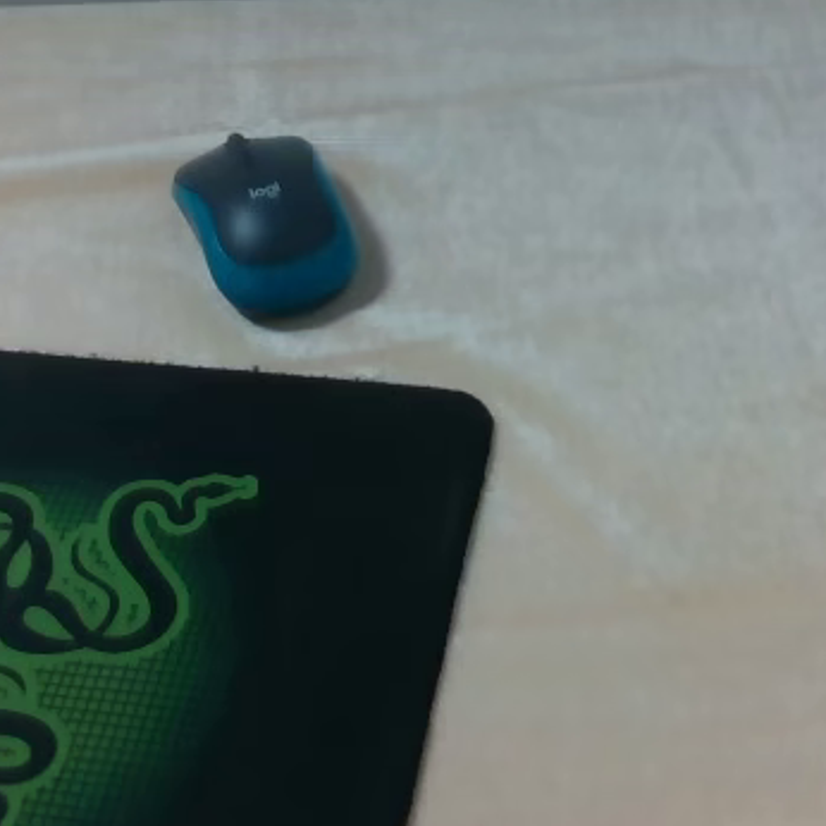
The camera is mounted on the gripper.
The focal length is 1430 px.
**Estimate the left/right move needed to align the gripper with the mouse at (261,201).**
left by 0.074 m

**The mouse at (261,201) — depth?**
0.511 m

